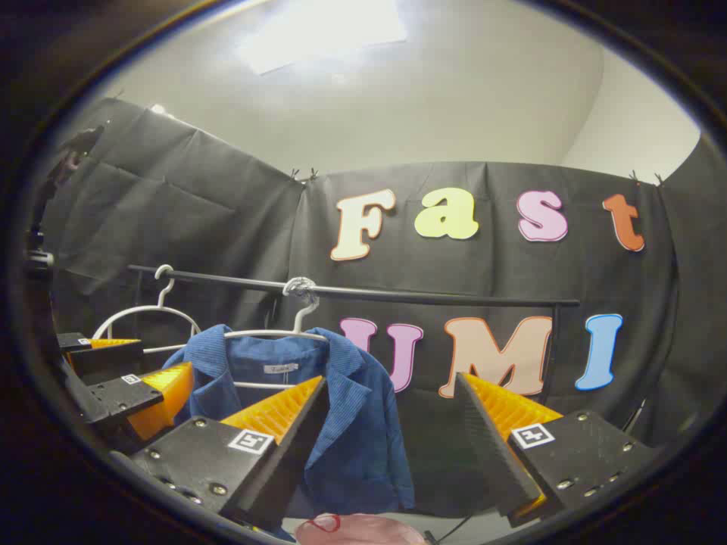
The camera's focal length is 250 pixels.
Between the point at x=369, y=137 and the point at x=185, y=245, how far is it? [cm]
My estimate is 126.5 cm.
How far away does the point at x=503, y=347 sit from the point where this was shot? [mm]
Roughly 618 mm from the viewpoint.
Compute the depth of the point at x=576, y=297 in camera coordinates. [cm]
55.6 cm, roughly.
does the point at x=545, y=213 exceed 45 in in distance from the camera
no
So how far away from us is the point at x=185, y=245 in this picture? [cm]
Depth: 69.6 cm.
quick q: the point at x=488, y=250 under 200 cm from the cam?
yes
